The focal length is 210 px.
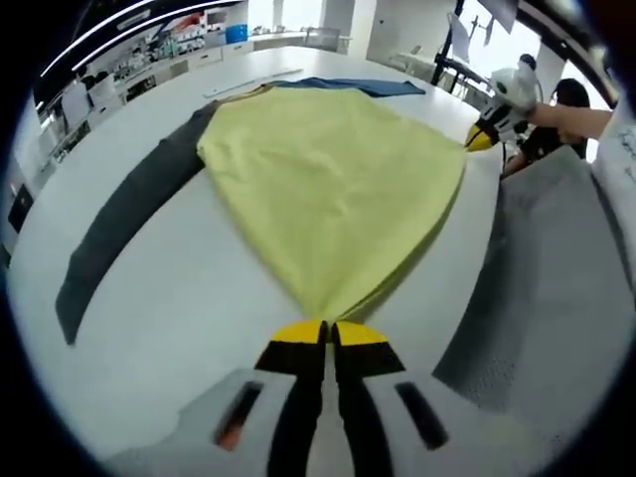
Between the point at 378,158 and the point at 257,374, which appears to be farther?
the point at 378,158

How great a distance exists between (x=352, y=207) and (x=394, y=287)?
81 mm

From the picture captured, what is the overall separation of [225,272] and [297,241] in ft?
0.208

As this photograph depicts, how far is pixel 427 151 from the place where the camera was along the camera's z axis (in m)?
0.266

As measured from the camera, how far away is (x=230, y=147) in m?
0.222

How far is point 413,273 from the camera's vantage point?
6.36 inches

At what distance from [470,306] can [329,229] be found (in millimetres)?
147

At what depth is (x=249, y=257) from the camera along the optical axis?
0.157 metres

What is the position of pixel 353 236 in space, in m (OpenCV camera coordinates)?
(0.022, 0.003, 0.172)

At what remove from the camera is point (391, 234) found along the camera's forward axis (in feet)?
0.584

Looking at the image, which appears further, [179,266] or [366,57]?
[366,57]

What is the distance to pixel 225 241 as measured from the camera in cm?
16.2

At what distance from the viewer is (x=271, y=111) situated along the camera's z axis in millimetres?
285

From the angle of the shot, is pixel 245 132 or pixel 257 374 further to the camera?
pixel 245 132

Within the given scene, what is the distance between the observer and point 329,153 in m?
0.231

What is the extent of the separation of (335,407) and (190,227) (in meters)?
0.191

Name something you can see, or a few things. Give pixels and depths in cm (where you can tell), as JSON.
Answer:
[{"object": "white table", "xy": [189, 308], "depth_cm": 12.7}, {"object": "dark grey cloth", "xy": [124, 215]}, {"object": "blue cloth", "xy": [359, 84], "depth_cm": 41.4}, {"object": "pale yellow garment", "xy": [333, 183], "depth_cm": 20.3}]

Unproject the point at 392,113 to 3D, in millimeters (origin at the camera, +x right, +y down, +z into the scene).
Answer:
(119, -217, 325)
